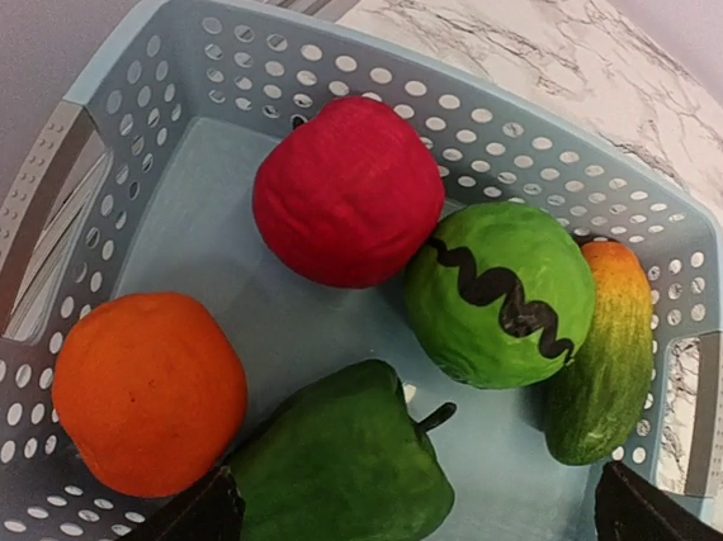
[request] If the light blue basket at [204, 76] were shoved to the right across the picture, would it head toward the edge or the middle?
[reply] The middle.
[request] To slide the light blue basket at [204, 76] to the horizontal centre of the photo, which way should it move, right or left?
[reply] Right.
